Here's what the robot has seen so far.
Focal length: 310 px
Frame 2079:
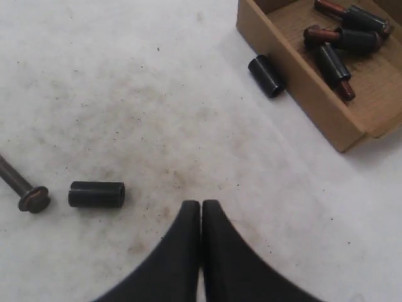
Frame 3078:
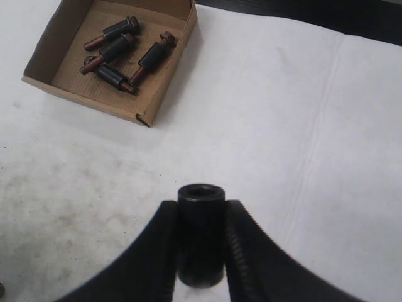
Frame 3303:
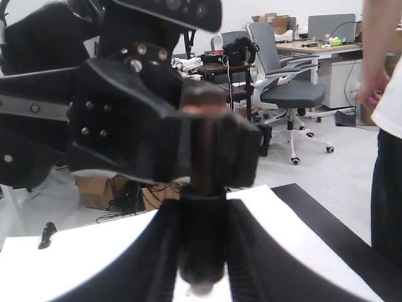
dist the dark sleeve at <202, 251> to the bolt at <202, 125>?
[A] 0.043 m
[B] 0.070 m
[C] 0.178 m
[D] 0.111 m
A
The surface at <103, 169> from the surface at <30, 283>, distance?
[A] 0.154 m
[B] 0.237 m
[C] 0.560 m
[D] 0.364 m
C
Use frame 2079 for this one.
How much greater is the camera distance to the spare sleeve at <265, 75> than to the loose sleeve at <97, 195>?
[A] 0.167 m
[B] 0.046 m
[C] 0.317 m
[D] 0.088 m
B
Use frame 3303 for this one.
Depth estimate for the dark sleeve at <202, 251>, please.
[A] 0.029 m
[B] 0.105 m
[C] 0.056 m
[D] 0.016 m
B
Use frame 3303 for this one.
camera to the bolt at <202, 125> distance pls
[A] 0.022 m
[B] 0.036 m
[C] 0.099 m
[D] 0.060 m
C
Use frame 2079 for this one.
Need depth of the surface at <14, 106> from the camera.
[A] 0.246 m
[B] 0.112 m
A
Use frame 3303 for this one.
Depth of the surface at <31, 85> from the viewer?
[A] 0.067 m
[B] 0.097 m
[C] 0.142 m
C
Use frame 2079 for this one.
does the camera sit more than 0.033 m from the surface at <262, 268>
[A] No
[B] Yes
B
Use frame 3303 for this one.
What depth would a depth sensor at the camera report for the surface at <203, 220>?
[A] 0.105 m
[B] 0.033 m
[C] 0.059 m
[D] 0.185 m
A
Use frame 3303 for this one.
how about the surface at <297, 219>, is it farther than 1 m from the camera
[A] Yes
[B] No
B
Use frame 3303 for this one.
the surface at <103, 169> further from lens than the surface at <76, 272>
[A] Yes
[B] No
B
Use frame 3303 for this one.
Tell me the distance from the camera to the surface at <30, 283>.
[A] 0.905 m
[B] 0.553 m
B
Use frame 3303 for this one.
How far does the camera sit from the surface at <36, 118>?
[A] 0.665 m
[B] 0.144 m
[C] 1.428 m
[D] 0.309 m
B
